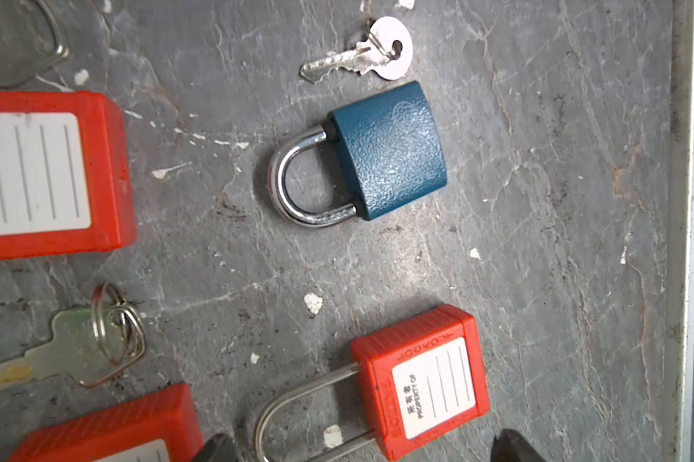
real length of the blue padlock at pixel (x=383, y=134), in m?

approx. 0.062 m

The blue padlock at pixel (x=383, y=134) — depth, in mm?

approx. 131 mm

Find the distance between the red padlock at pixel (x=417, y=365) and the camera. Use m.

approx. 0.138 m

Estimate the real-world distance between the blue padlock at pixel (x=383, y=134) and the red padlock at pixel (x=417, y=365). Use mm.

approx. 77 mm

